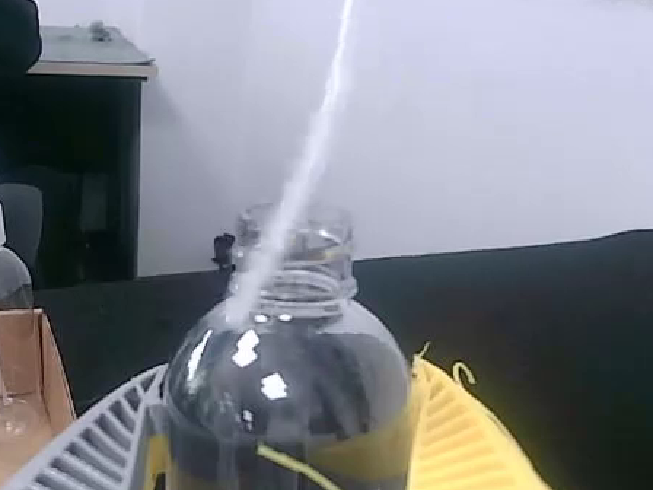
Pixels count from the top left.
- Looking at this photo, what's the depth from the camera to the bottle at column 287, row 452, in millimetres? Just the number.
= 101
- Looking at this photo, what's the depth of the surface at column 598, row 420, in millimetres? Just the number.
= 411
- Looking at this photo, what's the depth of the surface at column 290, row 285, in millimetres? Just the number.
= 108
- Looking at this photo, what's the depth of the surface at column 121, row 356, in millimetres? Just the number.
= 396
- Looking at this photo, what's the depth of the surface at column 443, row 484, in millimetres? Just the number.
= 95
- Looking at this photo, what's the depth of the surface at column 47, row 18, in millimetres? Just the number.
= 1600
